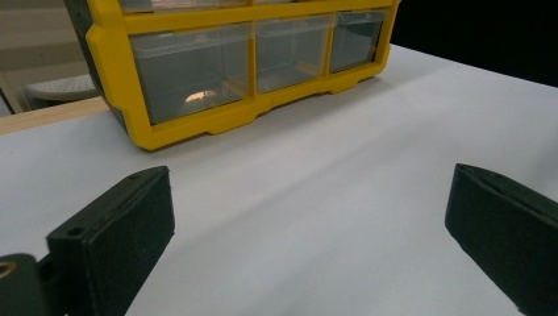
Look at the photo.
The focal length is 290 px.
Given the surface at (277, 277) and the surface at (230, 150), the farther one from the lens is the surface at (230, 150).
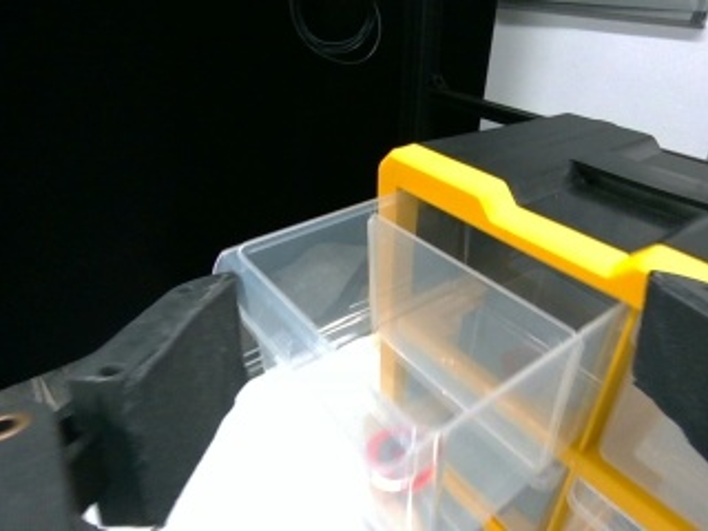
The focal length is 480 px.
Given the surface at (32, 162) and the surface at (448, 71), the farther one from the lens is the surface at (448, 71).
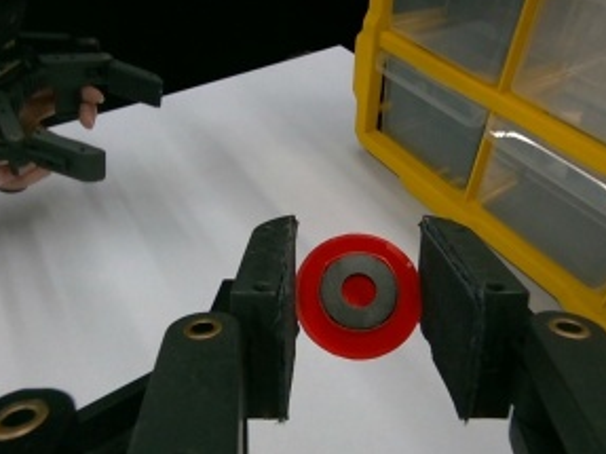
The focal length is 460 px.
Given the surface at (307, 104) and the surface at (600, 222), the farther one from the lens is the surface at (307, 104).
